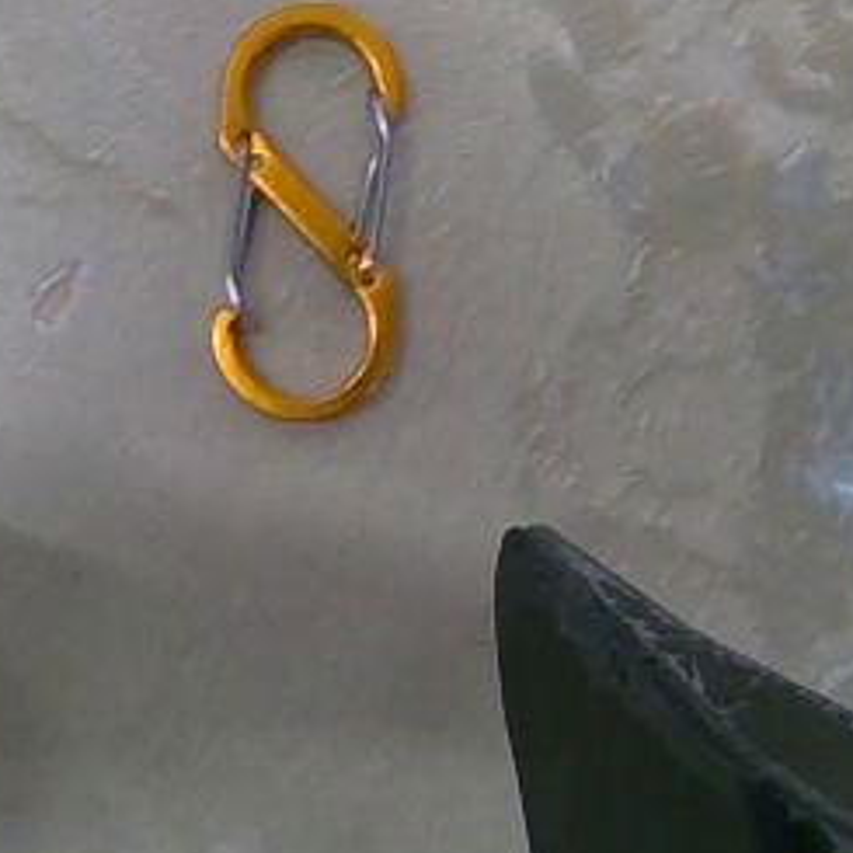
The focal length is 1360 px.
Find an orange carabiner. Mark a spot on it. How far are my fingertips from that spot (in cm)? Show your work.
Where the fingertips would meet: pixel (169, 559), depth ≈ 14.8 cm
Orange carabiner: pixel (346, 248), depth ≈ 16.7 cm
Ahead = object depth - fingertip depth = 16.7 - 14.8 = 1.9 cm
Right of the fingertips ≈ 2.1 cm
Down from the fingertips ≈ -3.5 cm
Total distance = √(ahead² + right² + down²) = √(1.9² + 2.1² + (-3.5)²) = 4.5 cm
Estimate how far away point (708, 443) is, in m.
0.171
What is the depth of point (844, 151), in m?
0.173
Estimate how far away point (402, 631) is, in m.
0.169
